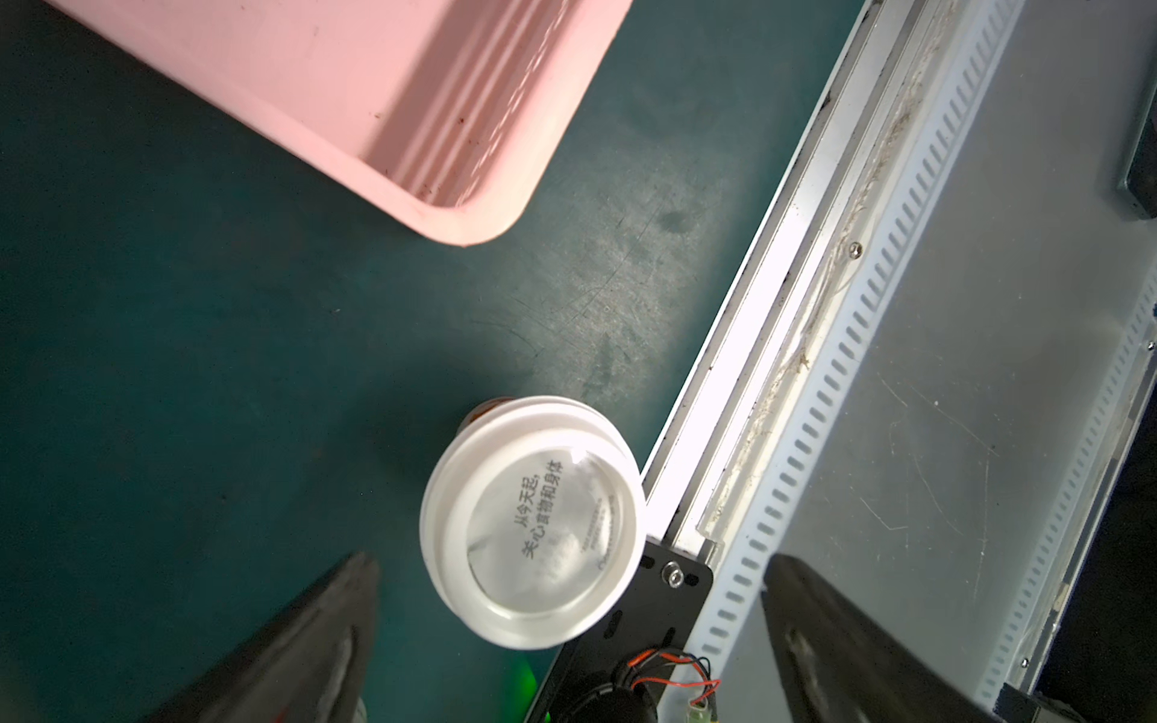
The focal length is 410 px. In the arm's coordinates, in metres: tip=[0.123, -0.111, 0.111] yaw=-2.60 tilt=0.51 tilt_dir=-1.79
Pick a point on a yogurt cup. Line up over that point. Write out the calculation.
Yogurt cup: pixel (532, 503)
Spot straight below the gripper: (537, 518)
Gap right in the picture ≈ -0.001 m
Gap up in the picture ≈ 0.005 m
Picture right, in the arm's axes = (cos(yaw), sin(yaw)) = (cos(-2.60), sin(-2.60)) = (-0.857, -0.516)
Picture up, in the arm's axes = (-sin(yaw), cos(yaw)) = (0.516, -0.857)
Move = gap right · picture right + gap up · picture up = -0.001 · (-0.857, -0.516) + 0.005 · (0.516, -0.857) = (0.003, -0.004) m
New position = tip + move = (0.123, -0.111) + (0.003, -0.004) = (0.126, -0.115) m
Distance to move = √(0.003² + (-0.004)²) = 0.005 m
Lined up before the move (within 0.02 m)? 0.005 < 0.02, so yes
